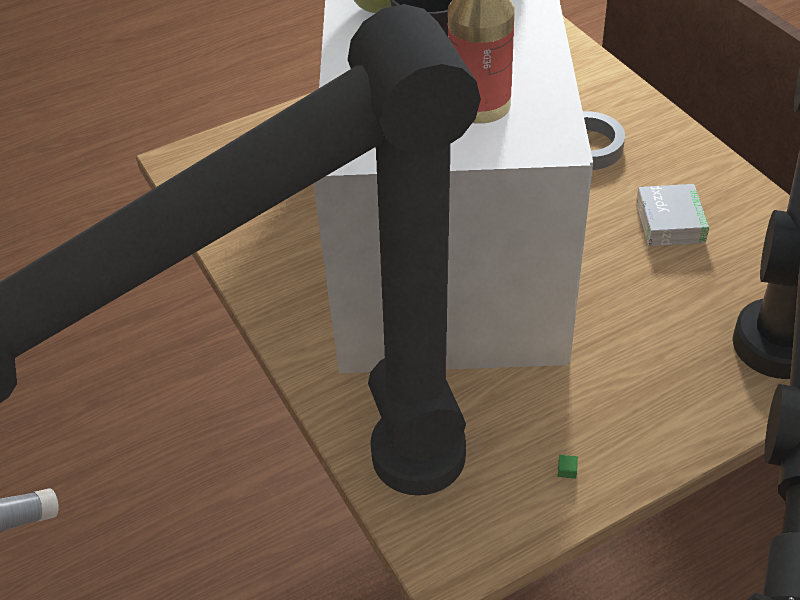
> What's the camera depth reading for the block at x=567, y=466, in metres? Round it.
1.1 m
